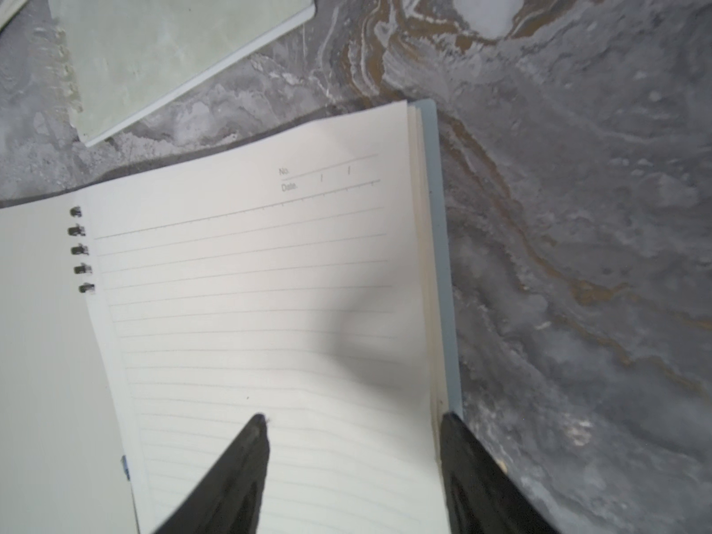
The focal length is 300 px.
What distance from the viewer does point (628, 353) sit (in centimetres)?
9.2

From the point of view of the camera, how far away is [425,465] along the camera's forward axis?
0.387 feet

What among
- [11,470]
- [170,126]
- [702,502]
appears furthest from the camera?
[11,470]

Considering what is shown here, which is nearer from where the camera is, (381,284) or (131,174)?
(381,284)

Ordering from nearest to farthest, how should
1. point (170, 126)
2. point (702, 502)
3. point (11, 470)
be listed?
point (702, 502)
point (170, 126)
point (11, 470)

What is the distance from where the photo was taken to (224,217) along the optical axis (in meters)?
0.135

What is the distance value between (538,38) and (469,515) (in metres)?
0.131

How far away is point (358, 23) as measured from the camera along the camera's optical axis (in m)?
0.111

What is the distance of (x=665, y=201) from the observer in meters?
0.086

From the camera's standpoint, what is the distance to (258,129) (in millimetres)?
128

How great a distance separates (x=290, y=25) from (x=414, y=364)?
0.134 meters

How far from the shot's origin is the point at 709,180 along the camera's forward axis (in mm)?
82

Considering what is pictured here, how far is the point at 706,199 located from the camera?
0.272 feet

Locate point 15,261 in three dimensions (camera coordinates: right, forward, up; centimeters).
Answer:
(-22.9, 20.1, 0.3)

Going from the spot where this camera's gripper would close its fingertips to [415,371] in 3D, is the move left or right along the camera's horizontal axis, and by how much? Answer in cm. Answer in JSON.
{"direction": "right", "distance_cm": 2.2}

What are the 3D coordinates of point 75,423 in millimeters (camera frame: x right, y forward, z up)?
(-181, 195, -95)

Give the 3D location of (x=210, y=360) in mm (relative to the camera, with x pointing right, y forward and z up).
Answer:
(-71, 146, -42)

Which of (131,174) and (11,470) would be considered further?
(11,470)

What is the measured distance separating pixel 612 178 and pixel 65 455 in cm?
32.7

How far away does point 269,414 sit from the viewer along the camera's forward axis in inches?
5.42

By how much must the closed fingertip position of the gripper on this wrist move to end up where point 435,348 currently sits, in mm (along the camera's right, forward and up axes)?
(29, 15, 21)

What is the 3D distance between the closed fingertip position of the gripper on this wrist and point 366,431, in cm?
3.1

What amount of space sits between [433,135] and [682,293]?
0.086 metres

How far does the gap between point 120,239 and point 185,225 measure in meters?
0.049

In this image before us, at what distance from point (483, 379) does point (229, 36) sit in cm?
16.7

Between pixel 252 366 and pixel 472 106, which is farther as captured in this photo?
pixel 252 366

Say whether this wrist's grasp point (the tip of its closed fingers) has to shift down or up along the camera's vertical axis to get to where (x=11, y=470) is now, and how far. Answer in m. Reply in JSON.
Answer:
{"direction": "down", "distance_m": 0.095}
